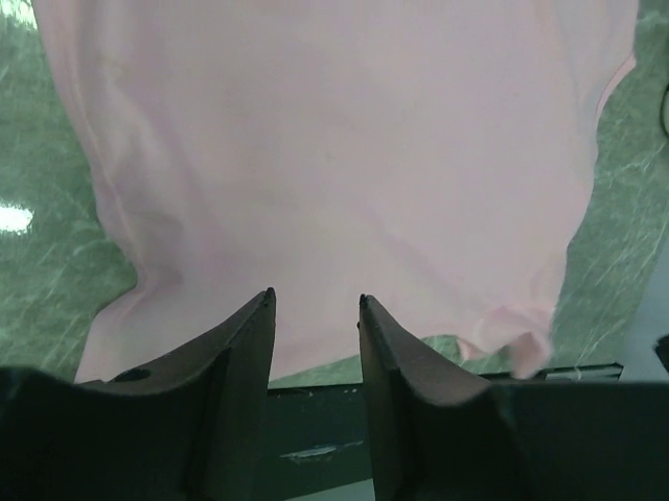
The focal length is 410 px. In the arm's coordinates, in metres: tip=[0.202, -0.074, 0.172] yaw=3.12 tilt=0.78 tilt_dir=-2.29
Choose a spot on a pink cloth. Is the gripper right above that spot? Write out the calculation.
Pink cloth: at (326, 151)
Where the gripper would land: (199, 215)
Offset right in the picture: about 0.100 m
Offset up in the picture: about 0.040 m
Picture right, in the arm's axes = (cos(yaw), sin(yaw)) = (cos(3.12), sin(3.12)) = (-1.000, 0.022)
Picture up, in the arm's axes = (-sin(yaw), cos(yaw)) = (-0.022, -1.000)
Move = offset right * picture right + offset up * picture up = 0.100 * (-1.000, 0.022) + 0.040 * (-0.022, -1.000) = (-0.101, -0.038) m
Goal = tip + move = (0.202, -0.074) + (-0.101, -0.038) = (0.101, -0.112) m
Distance to move = sqrt((-0.101)^2 + (-0.038)^2) = 0.108 m
Lined up (within 0.02 m)? 0.108 >= 0.02, so no
